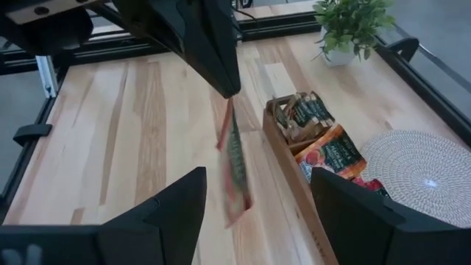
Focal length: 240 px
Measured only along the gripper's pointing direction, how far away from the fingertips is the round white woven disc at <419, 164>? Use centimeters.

Approximately 22.5 centimeters.

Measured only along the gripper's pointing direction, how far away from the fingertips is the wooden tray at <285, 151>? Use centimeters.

Approximately 21.3 centimeters.

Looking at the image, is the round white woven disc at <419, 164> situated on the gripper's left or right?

Right.

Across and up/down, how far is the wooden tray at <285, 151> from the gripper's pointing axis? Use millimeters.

59 millimeters to the right, 85 millimeters down.

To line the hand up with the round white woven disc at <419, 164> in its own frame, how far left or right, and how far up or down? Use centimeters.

26.9 centimeters to the right, 11.3 centimeters down.

